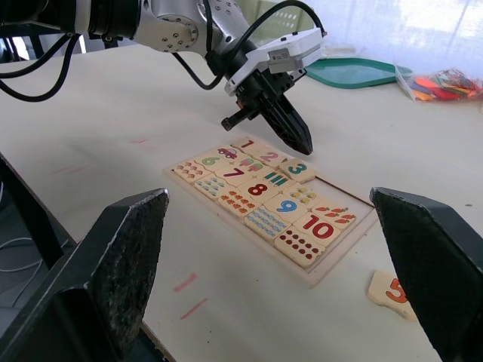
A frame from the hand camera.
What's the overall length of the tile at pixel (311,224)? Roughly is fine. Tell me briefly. 35 millimeters.
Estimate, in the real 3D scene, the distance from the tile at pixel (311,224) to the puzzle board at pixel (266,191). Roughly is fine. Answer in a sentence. It comes to 58 millimeters.
